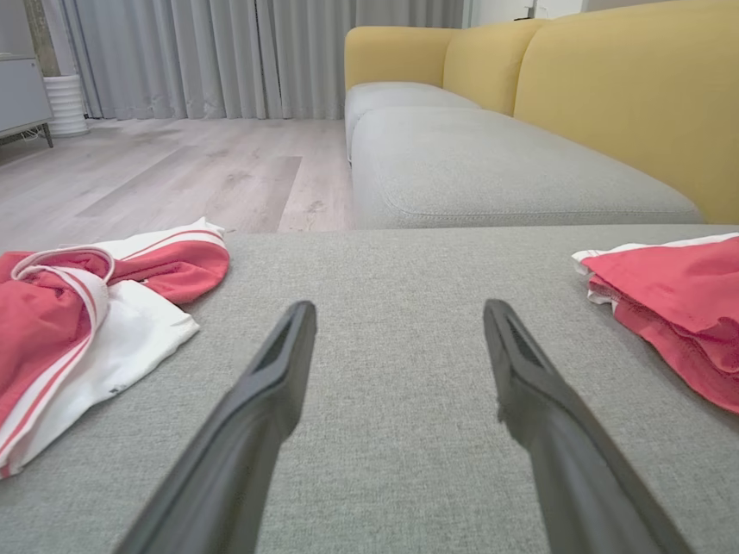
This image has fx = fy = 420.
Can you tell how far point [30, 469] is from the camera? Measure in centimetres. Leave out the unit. 20.0
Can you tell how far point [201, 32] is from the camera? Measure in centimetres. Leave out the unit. 330.8
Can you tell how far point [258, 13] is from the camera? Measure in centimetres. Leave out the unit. 327.7
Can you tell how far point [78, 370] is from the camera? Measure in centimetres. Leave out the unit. 23.4
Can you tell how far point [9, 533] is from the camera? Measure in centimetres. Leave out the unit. 17.4
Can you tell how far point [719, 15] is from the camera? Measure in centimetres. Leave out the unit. 70.2
